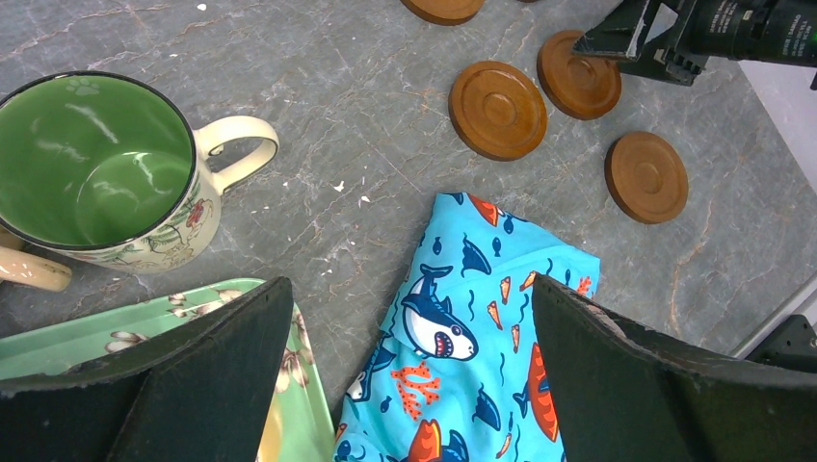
[request] From the camera's view, if a tape measure were pulled out from the green-lined mug to reach the gripper, which way would it extend, left or right?
[reply] right
[request] Using clock directions with 12 straight ahead, is the green-lined mug nearer 9 o'clock or 3 o'clock for someone behind the camera facing the same way?
[reply] 9 o'clock
